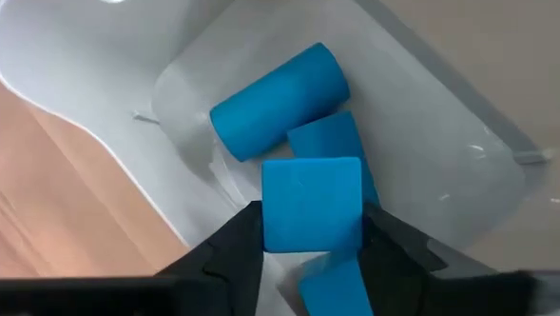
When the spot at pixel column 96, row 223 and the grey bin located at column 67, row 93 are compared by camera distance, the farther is the spot at pixel column 96, row 223.
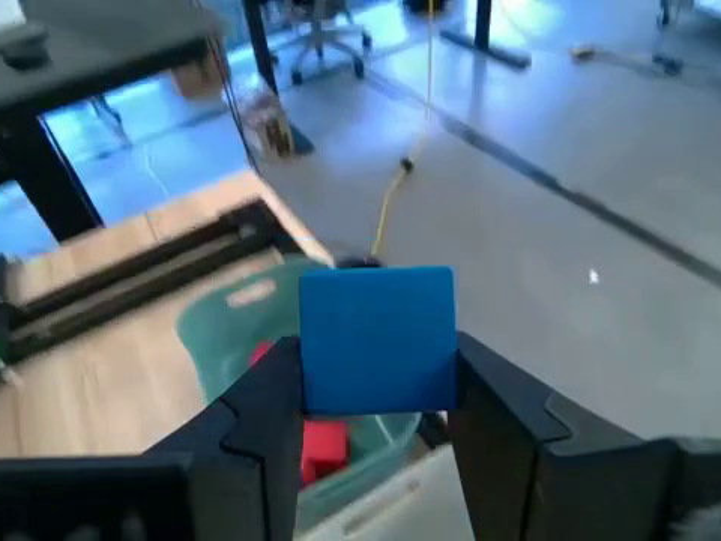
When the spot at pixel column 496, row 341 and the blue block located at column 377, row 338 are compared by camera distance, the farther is the spot at pixel column 496, row 341.
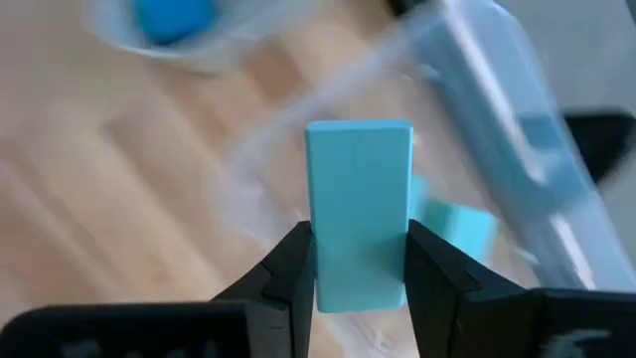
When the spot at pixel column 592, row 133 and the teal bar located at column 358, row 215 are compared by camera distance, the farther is the spot at pixel column 592, row 133.
